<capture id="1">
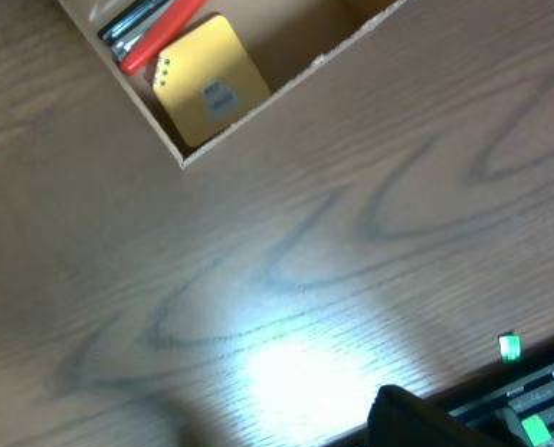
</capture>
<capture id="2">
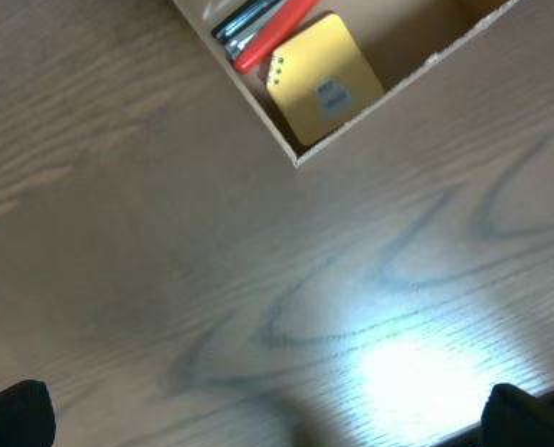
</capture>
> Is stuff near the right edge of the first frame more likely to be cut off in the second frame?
Yes.
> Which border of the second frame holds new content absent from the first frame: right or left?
Left.
